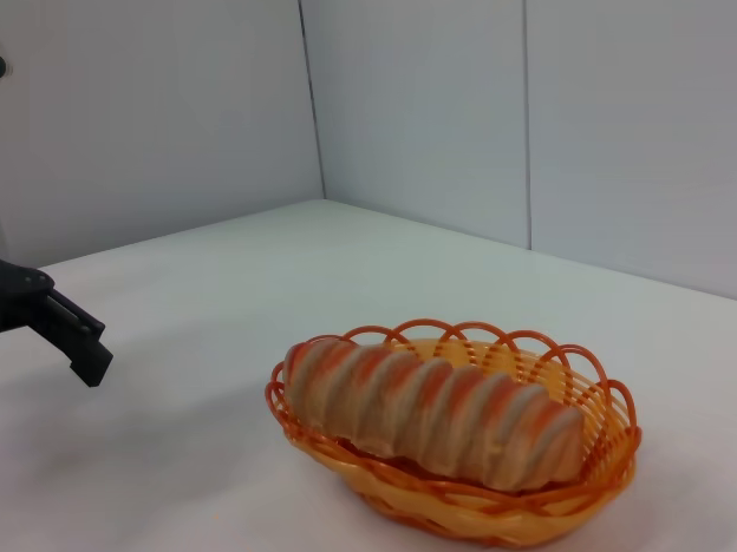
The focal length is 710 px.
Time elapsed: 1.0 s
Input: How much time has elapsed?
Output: 1.0 s
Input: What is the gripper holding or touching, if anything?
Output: The visible part of the gripper isn't holding or touching anything.
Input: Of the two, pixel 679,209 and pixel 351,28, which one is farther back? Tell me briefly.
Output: It would be pixel 351,28.
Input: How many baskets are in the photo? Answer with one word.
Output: One
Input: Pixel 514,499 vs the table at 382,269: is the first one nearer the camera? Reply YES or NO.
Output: YES.
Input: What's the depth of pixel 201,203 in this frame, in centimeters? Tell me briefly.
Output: I'd say 92.2 cm.
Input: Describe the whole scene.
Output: An oval orange woven basket with a looped rim sits on a plain white surface, holding a long, ridged, bread-like item in tan and reddish orange. Pale panels stand behind the surface. A dark gripper finger reaches in from the left edge.
